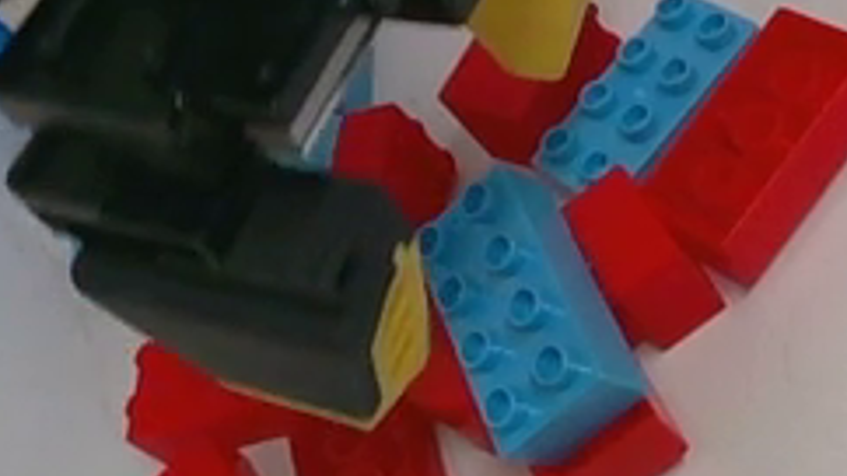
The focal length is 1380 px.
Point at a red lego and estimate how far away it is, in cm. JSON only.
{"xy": [768, 145], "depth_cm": 32.9}
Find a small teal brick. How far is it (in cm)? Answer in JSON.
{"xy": [551, 365], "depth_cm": 29.9}
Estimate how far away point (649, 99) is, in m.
0.361
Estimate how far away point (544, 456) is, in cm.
30.5
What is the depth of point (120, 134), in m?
0.212
